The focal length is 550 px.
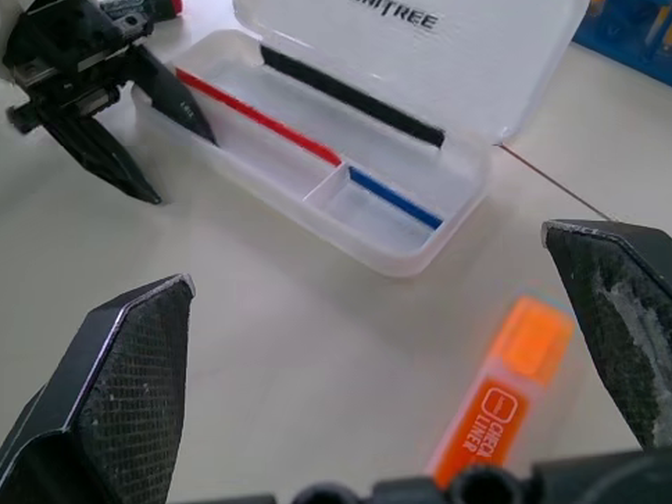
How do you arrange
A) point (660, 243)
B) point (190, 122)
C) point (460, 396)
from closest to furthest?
point (660, 243) → point (460, 396) → point (190, 122)

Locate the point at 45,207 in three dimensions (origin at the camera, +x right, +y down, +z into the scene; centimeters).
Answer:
(-14.6, -2.2, 26.8)

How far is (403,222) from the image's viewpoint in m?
0.280

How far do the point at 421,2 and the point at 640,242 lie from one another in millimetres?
238

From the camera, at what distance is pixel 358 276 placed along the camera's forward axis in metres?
0.260

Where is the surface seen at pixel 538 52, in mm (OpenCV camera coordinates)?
(95, -94, 259)

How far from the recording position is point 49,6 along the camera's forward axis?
247 millimetres

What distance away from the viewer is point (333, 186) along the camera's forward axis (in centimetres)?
28.4

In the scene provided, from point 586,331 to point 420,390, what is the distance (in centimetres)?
14.6

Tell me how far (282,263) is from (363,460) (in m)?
0.096

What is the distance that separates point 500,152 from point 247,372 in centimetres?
19.4

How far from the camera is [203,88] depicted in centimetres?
31.8

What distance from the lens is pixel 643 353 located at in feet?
0.243

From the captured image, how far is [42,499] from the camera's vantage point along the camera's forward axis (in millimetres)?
59

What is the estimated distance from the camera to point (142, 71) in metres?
0.296

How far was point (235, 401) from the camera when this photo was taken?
0.723 ft

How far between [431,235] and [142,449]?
0.218 m

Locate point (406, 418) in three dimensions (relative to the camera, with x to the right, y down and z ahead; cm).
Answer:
(2.9, 6.8, 22.3)

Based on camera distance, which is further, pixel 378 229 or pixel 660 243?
pixel 378 229

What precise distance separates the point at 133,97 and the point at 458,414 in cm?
24.6

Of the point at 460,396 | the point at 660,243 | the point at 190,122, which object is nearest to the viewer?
the point at 660,243

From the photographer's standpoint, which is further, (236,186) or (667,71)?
(667,71)
